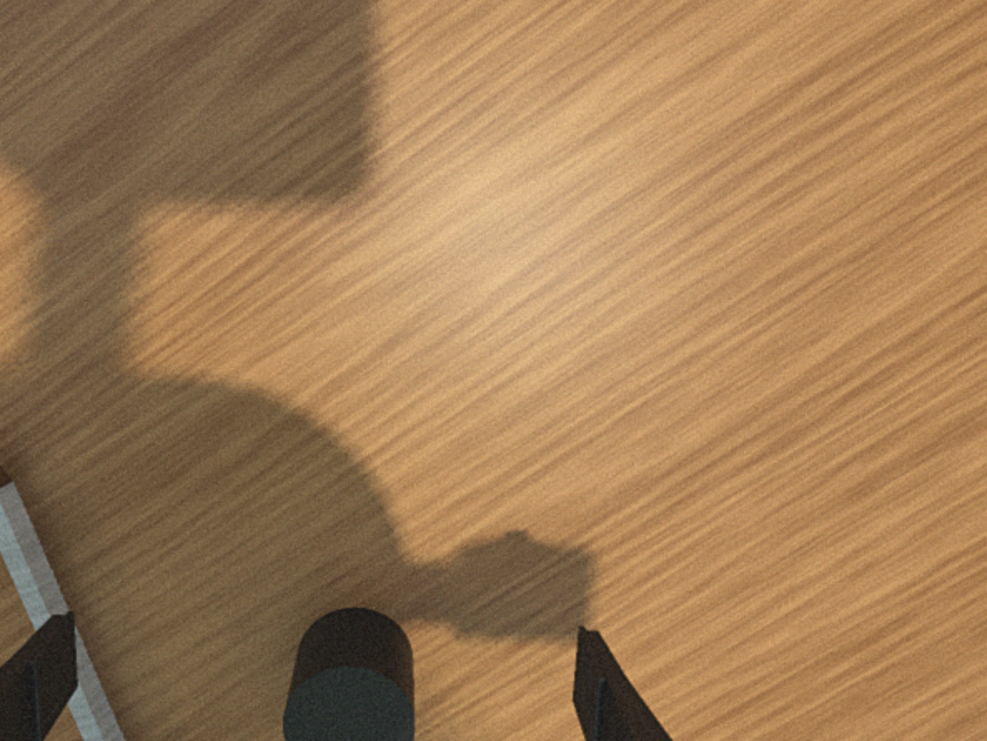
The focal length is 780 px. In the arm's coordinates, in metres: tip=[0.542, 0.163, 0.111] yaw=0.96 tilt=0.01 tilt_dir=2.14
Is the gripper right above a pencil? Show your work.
Pencil: pixel (44, 603)
Where the gripper would land: (343, 546)
Error right in the image ~ -0.062 m
Error up in the image ~ -0.012 m
Image right, in the arm's axes = (cos(yaw), sin(yaw)) = (cos(0.96), sin(0.96)) = (0.574, 0.819)
Image up, in the arm's axes = (-sin(yaw), cos(yaw)) = (-0.819, 0.574)
Move = error right * image right + error up * image up = -0.062 * (0.574, 0.819) + (-0.012) * (-0.819, 0.574) = (-0.026, -0.058) m
Target = tip + move = (0.542, 0.163) + (-0.026, -0.058) = (0.516, 0.105) m
Length of the move = sqrt((-0.026)**2 + (-0.058)**2) = 0.064 m
Lined up (within 0.02 m)? 0.064 >= 0.02, so no
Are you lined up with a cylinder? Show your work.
Cylinder: pixel (352, 696)
Where the gripper would land: (343, 546)
Error right in the image ~ 0.004 m
Error up in the image ~ -0.022 m
Image right, in the arm's axes = (cos(yaw), sin(yaw)) = (cos(0.96), sin(0.96)) = (0.574, 0.819)
Image up, in the arm's axes = (-sin(yaw), cos(yaw)) = (-0.819, 0.574)
Move = error right * image right + error up * image up = 0.004 * (0.574, 0.819) + (-0.022) * (-0.819, 0.574) = (0.020, -0.009) m
Target = tip + move = (0.542, 0.163) + (0.020, -0.009) = (0.562, 0.154) m
Length of the move = sqrt(0.020**2 + (-0.009)**2) = 0.022 m
Lined up (within 0.02 m)? 0.022 >= 0.02, so no
